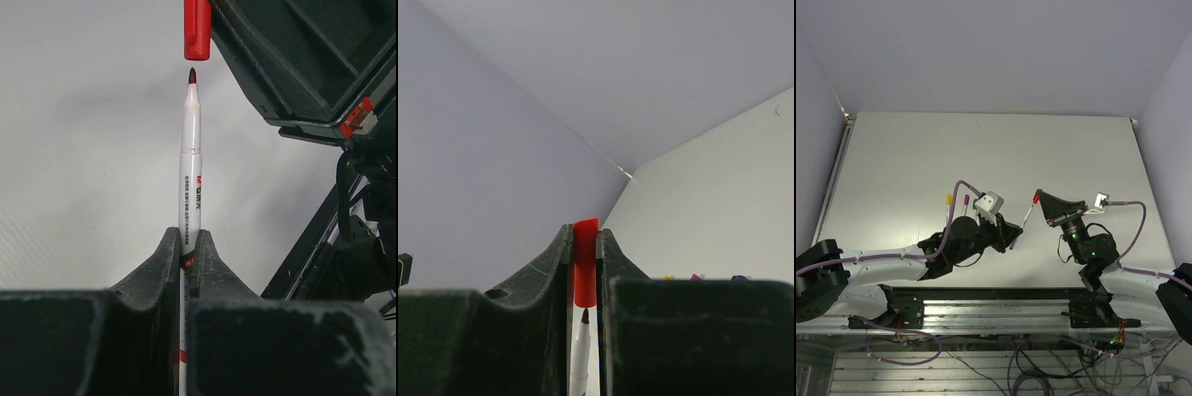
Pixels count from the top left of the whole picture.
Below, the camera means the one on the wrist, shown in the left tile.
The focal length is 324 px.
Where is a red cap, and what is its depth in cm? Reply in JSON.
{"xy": [197, 29], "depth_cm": 12.7}
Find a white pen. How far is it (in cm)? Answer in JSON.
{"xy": [190, 165], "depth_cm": 13.7}
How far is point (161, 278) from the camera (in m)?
0.09
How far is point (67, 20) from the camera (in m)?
0.39
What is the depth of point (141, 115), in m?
0.38
